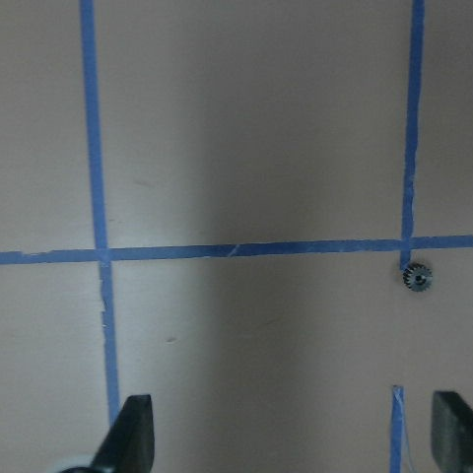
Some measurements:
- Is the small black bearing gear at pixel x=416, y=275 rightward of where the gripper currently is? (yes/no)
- Yes.
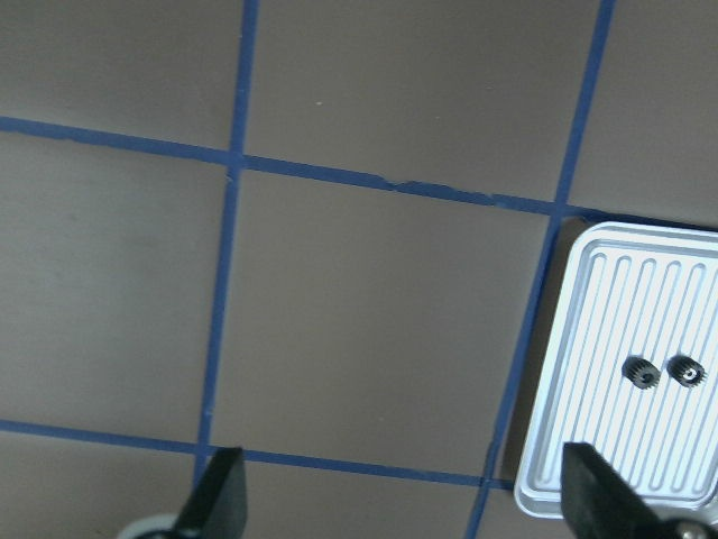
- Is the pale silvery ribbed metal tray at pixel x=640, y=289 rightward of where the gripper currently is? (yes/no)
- Yes.
